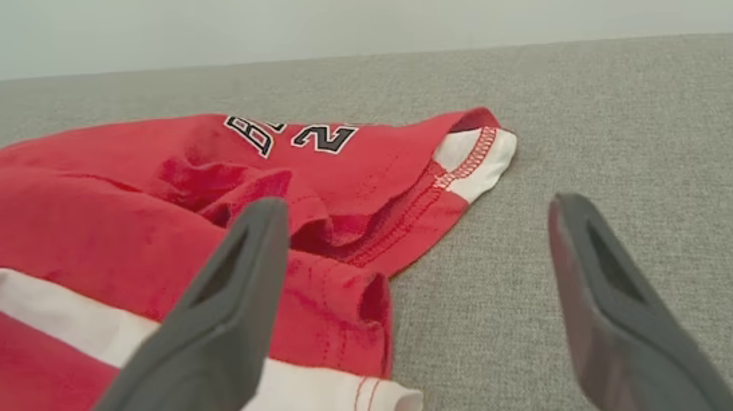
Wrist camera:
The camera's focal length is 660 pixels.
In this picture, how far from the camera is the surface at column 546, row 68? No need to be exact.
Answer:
I'd estimate 0.36m.
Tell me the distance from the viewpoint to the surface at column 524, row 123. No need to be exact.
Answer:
It's 0.30m away.
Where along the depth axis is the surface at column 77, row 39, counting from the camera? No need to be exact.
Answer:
The depth is 0.70m.
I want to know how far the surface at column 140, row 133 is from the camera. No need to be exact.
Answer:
I'd estimate 0.28m.
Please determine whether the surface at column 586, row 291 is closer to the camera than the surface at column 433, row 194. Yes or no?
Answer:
Yes
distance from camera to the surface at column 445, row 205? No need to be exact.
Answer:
Depth: 0.25m.
